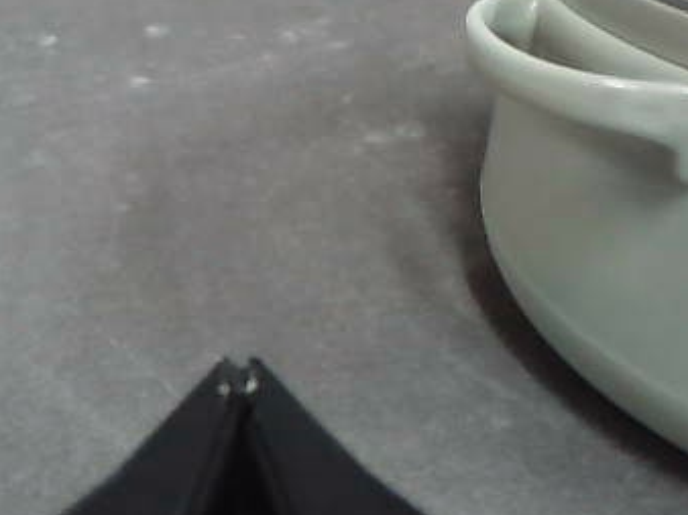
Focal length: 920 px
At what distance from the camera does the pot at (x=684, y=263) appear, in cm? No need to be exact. The depth of the pot at (x=684, y=263) is 24 centimeters.
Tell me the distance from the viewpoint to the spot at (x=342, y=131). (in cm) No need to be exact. Measured from the camera, the spot at (x=342, y=131) is 44 centimeters away.
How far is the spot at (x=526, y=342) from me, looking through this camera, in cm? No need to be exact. The estimated depth of the spot at (x=526, y=342) from the camera is 33 centimeters.
